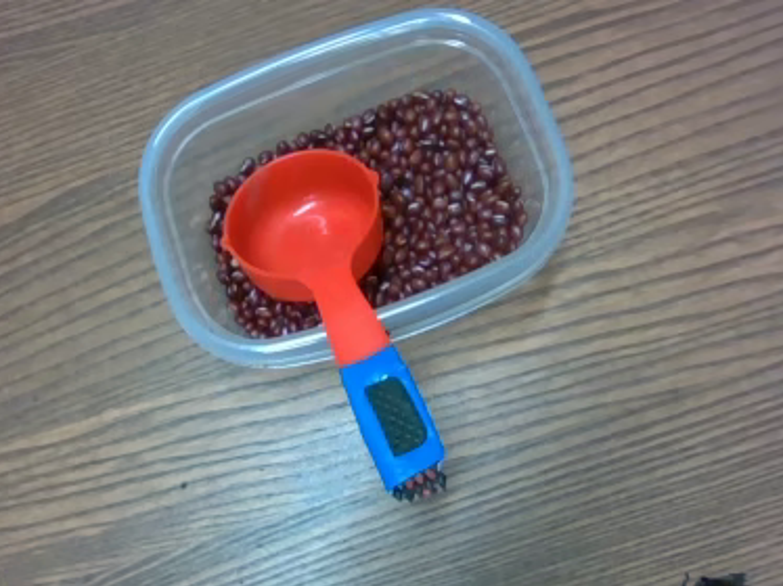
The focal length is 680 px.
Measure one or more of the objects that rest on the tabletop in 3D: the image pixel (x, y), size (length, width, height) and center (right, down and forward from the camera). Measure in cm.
- clear plastic container: [202, 141]; [15.7, 12.1, 7.4]; [-1.5, -3.1, 29.7] cm

